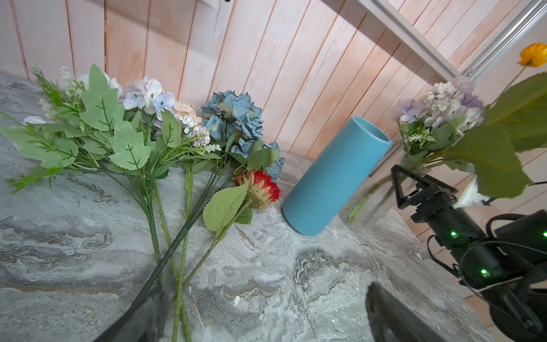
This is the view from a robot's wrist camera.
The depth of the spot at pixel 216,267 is 277 millimetres.
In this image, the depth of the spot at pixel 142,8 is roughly 368 millimetres.
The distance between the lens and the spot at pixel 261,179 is 351 millimetres.
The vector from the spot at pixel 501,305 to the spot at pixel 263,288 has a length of 326 millimetres.
